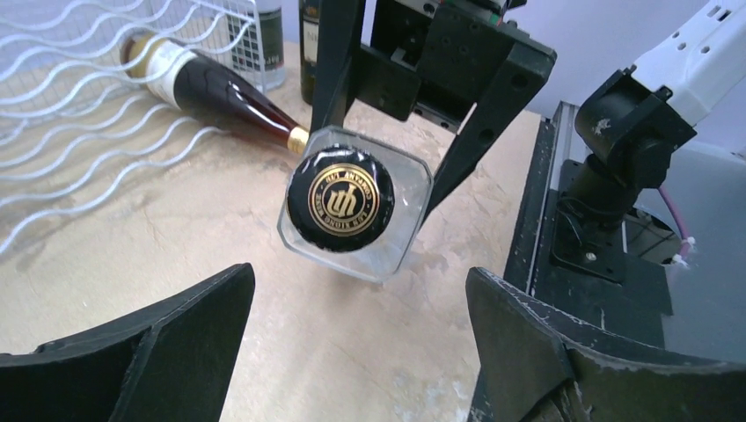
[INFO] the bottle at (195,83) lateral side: Left.
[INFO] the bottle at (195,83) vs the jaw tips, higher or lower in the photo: Higher.
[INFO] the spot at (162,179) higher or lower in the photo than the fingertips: Higher.
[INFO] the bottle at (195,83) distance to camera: 44 cm.
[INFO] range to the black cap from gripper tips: 6 cm.
